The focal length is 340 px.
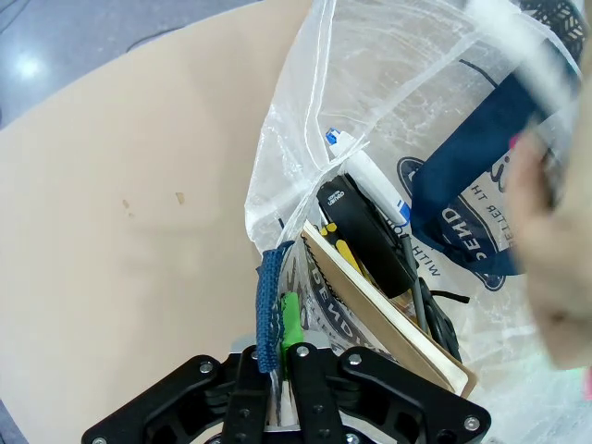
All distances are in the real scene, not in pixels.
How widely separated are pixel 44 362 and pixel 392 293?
388 millimetres

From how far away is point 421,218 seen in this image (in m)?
0.258

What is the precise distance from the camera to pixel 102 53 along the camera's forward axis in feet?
3.726

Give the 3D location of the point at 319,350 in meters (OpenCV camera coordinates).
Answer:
(0.008, 0.043, 0.110)

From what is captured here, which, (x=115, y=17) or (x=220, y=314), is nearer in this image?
(x=220, y=314)

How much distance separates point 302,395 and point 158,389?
43mm

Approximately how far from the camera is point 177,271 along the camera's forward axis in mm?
322

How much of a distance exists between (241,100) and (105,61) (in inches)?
48.49

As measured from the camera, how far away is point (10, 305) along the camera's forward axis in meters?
0.289

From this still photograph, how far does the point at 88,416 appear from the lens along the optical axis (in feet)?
0.975

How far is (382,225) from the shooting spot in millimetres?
251

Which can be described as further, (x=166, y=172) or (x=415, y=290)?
(x=166, y=172)

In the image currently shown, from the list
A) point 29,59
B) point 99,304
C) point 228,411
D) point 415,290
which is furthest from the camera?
point 29,59

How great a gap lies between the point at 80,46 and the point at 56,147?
127.8 cm

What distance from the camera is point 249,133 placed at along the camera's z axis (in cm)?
33.8

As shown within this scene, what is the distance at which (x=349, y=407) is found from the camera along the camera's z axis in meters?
0.101

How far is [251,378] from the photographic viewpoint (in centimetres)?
9.4

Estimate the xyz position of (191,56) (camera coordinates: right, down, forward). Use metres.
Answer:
(-0.117, -0.191, 0.332)

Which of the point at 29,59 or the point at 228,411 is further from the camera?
the point at 29,59

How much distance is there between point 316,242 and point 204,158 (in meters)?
0.201

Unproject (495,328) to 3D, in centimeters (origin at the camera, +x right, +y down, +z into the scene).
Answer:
(21.0, 10.7, 29.9)

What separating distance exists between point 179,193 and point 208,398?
263 mm

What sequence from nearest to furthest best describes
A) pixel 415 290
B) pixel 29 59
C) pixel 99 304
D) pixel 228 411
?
pixel 228 411 < pixel 415 290 < pixel 99 304 < pixel 29 59
